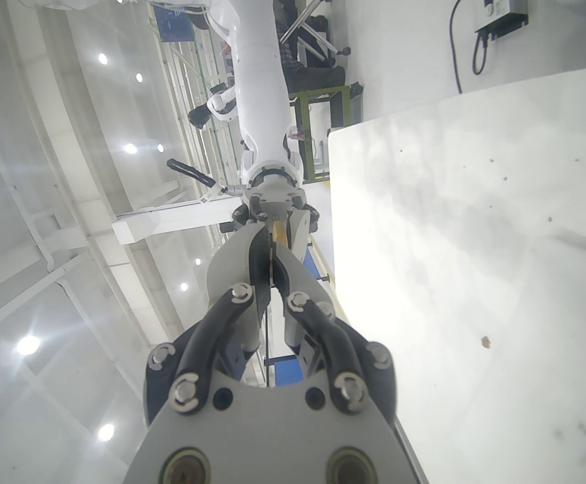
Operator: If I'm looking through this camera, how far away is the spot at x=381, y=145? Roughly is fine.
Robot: approximately 37 centimeters
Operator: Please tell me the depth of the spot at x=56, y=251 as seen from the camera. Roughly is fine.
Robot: approximately 265 centimeters
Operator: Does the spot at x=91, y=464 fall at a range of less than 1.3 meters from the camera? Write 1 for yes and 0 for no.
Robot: 0
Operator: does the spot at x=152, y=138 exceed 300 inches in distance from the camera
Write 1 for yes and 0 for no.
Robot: 0
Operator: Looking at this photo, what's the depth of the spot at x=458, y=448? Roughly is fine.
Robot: approximately 26 centimeters
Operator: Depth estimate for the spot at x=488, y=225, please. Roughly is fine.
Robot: approximately 20 centimeters
